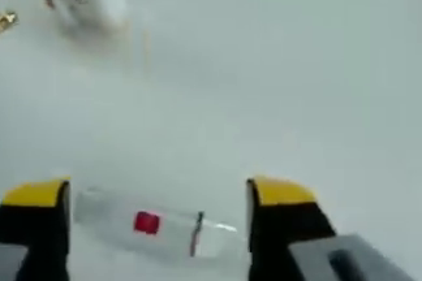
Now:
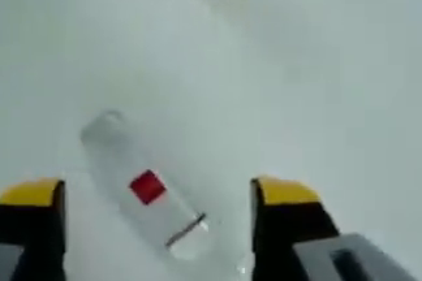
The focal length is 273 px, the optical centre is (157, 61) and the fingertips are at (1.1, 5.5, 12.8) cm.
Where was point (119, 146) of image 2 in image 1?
[106, 209]
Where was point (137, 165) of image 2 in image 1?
[130, 214]
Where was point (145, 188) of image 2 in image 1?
[145, 224]
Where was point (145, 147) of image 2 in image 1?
[127, 199]
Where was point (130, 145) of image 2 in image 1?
[115, 204]
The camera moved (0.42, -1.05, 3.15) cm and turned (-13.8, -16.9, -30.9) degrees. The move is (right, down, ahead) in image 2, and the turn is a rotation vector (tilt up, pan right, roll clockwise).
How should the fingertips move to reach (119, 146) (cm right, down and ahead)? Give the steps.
Same point in image 1: (106, 209)
Lens distortion: too large to triangulate
Depth by eye ≈ 17.6 cm
Right of the camera ≈ -2.6 cm
Down from the camera ≈ 5.7 cm
Offset = (right, down, depth) - fingertips = (-2.6, 5.7, 17.6) - (1.1, 5.5, 12.8) = (-3.7, 0.2, 4.8) cm
Would closing now pinch that exact spot? no
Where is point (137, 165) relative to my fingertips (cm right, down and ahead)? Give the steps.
Same point in image 1: (130, 214)
Lens distortion: too large to triangulate
Depth by eye ≈ 16.7 cm
Right of the camera ≈ -1.3 cm
Down from the camera ≈ 6.7 cm
Offset = (right, down, depth) - fingertips = (-1.3, 6.7, 16.7) - (1.1, 5.5, 12.8) = (-2.4, 1.2, 3.9) cm
Would closing now pinch that exact spot? no
